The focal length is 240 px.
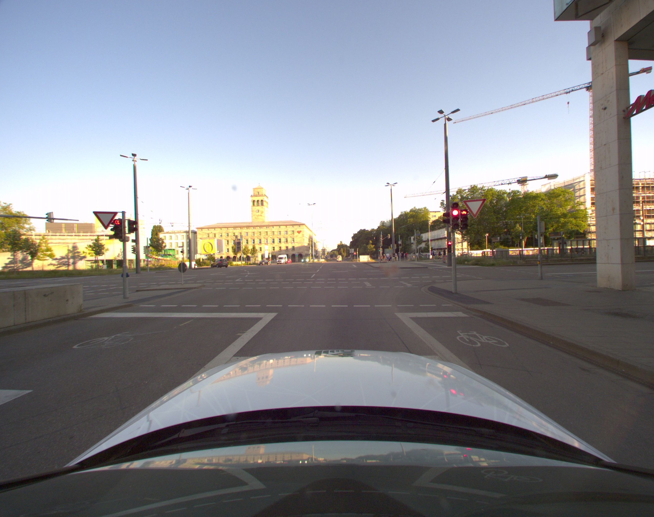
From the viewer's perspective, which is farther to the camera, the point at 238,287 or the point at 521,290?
the point at 238,287

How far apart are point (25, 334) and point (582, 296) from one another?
15.0 meters

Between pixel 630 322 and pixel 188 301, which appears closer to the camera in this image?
pixel 630 322

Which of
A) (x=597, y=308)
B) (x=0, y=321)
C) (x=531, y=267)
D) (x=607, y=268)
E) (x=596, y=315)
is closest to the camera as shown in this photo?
(x=0, y=321)

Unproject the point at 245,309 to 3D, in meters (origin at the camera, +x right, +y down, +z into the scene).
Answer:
(-2.56, 1.55, 7.32)

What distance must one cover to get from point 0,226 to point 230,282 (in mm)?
105774

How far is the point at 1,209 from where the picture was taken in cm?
7305

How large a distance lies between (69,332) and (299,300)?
18.6ft

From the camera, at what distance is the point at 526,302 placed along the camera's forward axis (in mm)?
7637

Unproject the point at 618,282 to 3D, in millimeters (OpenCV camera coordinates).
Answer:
(10756, 924, 9166)

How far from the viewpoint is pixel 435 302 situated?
8.32m

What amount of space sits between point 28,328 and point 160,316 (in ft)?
7.71

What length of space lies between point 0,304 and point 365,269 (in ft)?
73.1

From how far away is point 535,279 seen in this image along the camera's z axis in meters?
13.6

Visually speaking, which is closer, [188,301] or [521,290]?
[188,301]

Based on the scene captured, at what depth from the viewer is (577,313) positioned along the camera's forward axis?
239 inches

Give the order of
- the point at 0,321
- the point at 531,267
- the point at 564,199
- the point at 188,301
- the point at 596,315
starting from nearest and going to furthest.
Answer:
the point at 0,321
the point at 596,315
the point at 188,301
the point at 531,267
the point at 564,199

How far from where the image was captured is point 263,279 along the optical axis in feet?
55.5

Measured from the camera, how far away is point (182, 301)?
348 inches

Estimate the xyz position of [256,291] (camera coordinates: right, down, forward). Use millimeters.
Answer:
(-3481, 1562, 11334)

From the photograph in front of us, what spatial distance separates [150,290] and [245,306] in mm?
8187

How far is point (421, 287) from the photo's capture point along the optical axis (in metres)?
11.9

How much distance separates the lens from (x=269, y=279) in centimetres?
1698
